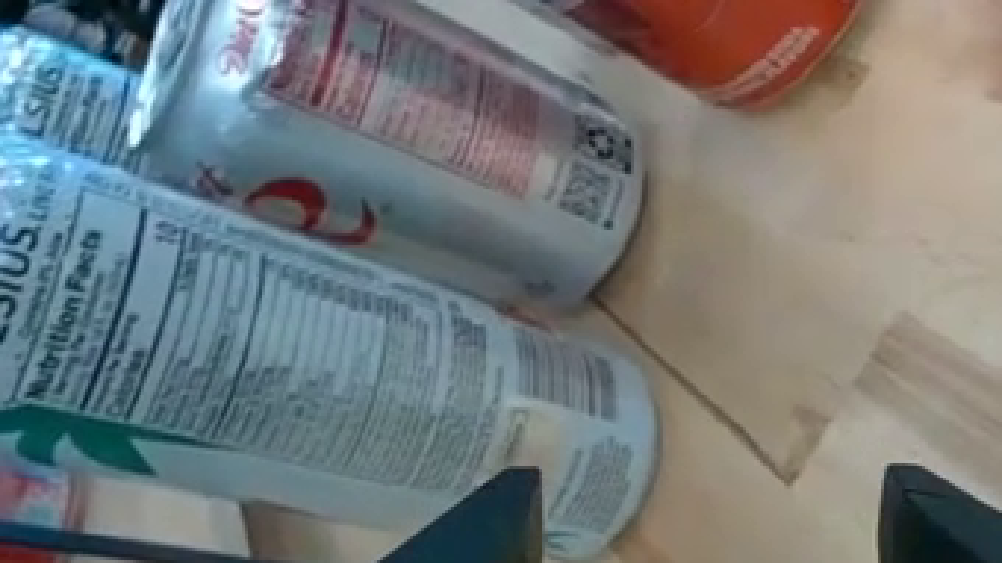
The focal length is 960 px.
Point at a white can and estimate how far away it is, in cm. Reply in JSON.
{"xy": [128, 334], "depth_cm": 16.5}
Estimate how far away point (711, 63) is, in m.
0.222
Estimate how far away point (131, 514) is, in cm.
46.8
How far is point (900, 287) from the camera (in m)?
0.199
